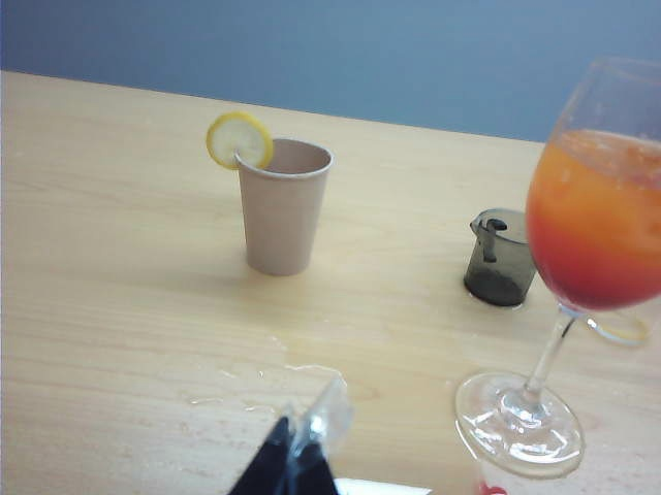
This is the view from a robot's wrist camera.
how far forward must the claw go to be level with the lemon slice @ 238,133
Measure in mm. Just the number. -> 275
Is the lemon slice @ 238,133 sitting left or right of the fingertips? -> left
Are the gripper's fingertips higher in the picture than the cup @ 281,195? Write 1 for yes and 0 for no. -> 0
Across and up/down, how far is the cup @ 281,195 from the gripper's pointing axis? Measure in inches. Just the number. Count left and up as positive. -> 1.3, -1.8
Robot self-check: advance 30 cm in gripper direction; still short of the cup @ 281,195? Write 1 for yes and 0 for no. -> 0
